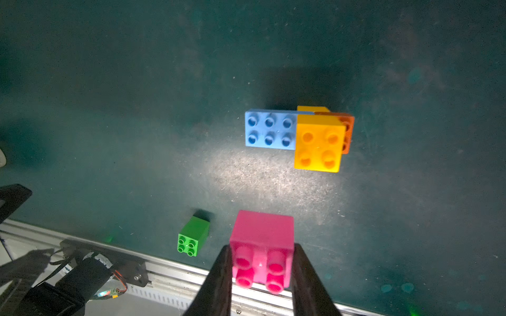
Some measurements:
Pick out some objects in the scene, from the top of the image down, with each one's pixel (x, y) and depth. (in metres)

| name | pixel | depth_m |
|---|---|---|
| blue toy brick | [264, 128] | 0.166 |
| yellow toy brick | [320, 139] | 0.121 |
| green toy brick | [193, 236] | 0.266 |

